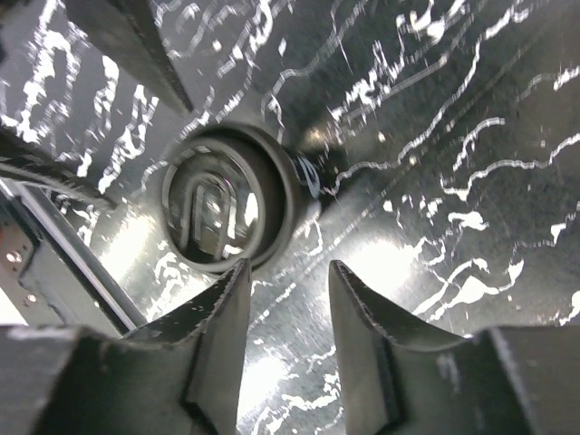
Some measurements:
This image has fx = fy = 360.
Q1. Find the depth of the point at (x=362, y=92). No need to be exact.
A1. 25 cm or so.

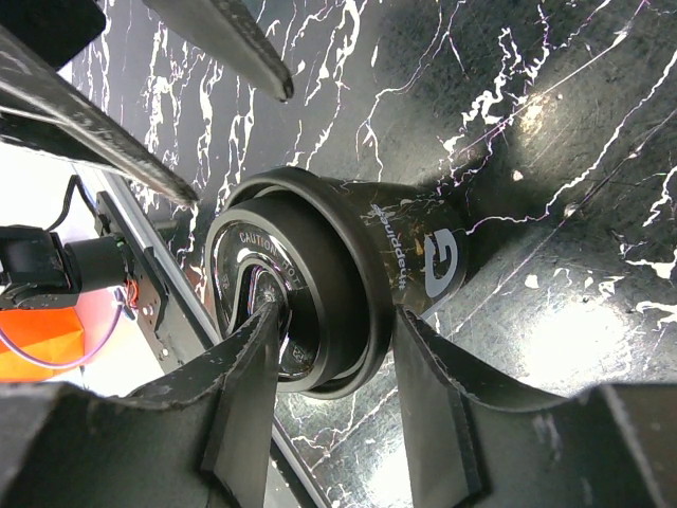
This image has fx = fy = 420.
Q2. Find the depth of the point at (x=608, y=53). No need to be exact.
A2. 15 cm or so.

